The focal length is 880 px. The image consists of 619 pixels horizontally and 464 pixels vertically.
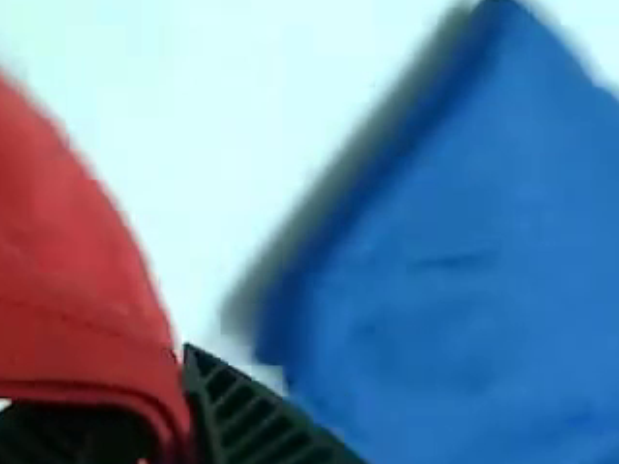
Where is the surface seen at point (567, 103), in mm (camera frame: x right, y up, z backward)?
(79, 40, -290)

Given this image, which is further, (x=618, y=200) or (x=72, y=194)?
(x=618, y=200)

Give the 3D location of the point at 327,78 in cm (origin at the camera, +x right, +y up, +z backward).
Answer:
(0.5, 4.6, -26.6)

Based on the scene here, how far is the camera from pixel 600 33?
12.40 inches

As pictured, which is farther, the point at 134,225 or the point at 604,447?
the point at 604,447

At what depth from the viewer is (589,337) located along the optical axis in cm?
30.3

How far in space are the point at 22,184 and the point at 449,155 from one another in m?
0.124

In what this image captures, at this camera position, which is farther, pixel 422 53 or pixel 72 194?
pixel 422 53

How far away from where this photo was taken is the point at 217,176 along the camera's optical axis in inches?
9.83

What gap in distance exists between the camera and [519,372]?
0.284m

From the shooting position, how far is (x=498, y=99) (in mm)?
269

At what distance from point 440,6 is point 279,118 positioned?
0.220 ft

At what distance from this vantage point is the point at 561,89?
0.287m

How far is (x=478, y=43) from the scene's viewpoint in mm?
275

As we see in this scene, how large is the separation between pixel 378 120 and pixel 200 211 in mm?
65

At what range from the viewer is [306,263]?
0.246m

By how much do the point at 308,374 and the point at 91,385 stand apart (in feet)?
0.394
